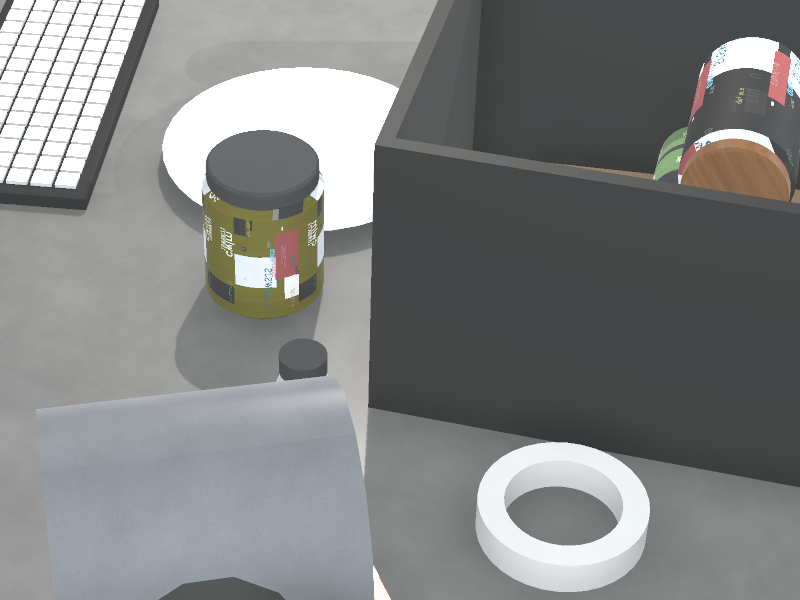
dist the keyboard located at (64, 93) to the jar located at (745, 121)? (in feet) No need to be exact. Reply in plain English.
From the keyboard located at (64, 93) to the jar located at (745, 121) it is 2ft.
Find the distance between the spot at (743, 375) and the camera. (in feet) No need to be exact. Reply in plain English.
The spot at (743, 375) appears at a camera distance of 4ft.
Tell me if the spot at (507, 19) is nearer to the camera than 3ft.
nope
